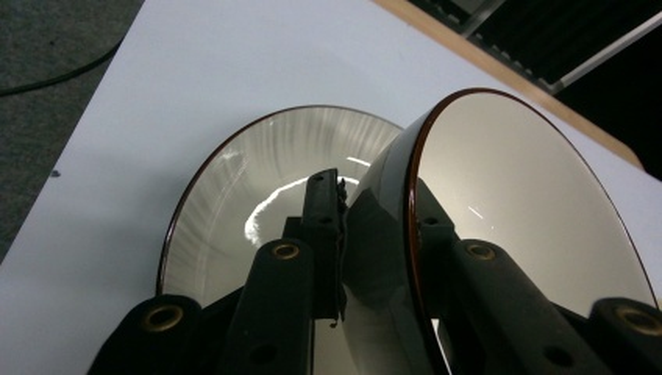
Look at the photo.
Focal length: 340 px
viewer distance to point 228,308: 67 mm
more remote of point 397,103 and point 71,139: point 397,103
camera-to-point 509,175 distance: 161 mm
point 411,264 depth (from camera): 70 mm
depth of point 53,232: 114 mm
distance from camera to point 372,263: 81 mm
line length point 509,175 to point 228,308: 144 mm
